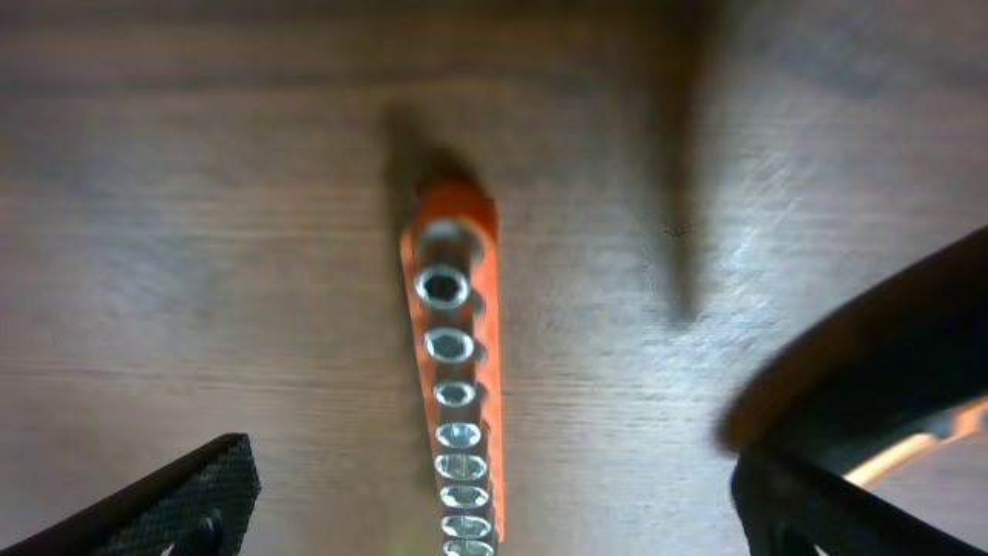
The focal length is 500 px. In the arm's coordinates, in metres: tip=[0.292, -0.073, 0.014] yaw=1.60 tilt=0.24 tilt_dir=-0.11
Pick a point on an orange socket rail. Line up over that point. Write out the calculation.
Orange socket rail: at (451, 232)
Going straight down, the gripper lands at: (490, 425)
Offset right in the image ≈ -0.007 m
Offset up in the image ≈ 0.041 m
Image right, in the arm's axes = (cos(yaw), sin(yaw)) = (cos(1.60), sin(1.60)) = (-0.029, 1.000)
Image up, in the arm's axes = (-sin(yaw), cos(yaw)) = (-1.000, -0.029)
Move = offset right × image right + offset up × image up = -0.007 × (-0.029, 1.000) + 0.041 × (-1.000, -0.029) = (-0.041, -0.008) m
Goal = tip + move = (0.292, -0.073) + (-0.041, -0.008) = (0.251, -0.081) m
Distance to move = √((-0.041)² + (-0.008)²) = 0.042 m
Lined up before the move (within 0.02 m)? 0.042 ≥ 0.02, so no
